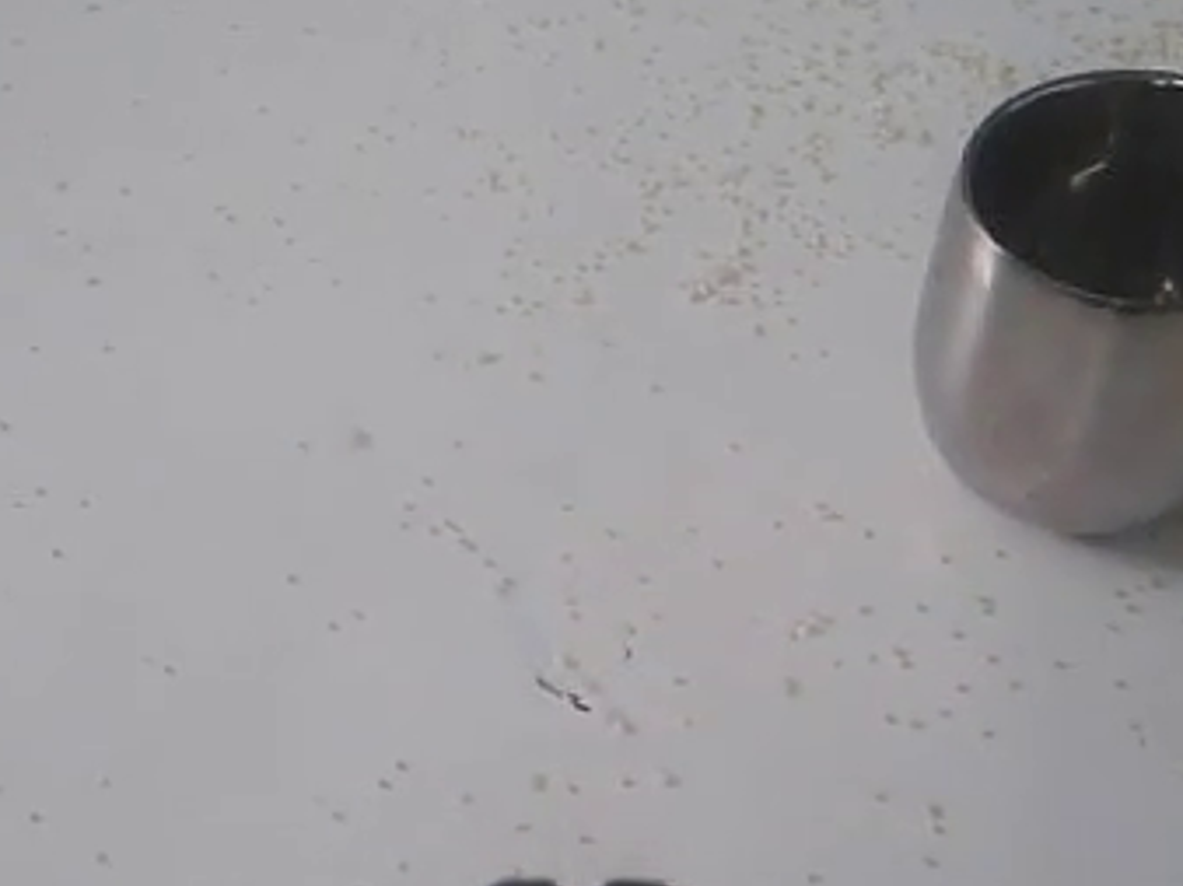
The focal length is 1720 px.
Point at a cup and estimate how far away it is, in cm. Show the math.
Location: (1135, 215)
Edges: (1060, 529), (1169, 76)
Size in the image = √((1169 - 1060)² + (529 - 76)²) = 466 px
Actual size ≈ 9.1 cm
Depth = focal length · actual size / size in the image = 1720 · 9.1 / 466 = 33.6 cm
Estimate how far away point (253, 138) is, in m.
0.476
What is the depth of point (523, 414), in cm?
40.5
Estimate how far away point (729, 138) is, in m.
0.460
